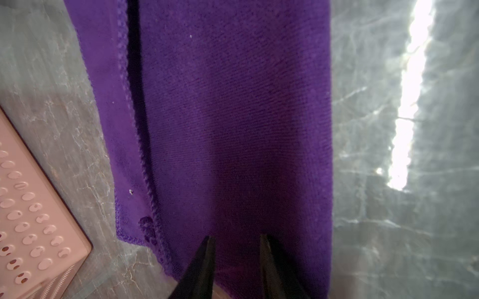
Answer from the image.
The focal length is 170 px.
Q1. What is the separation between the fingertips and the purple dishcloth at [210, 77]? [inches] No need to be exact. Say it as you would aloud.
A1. three inches

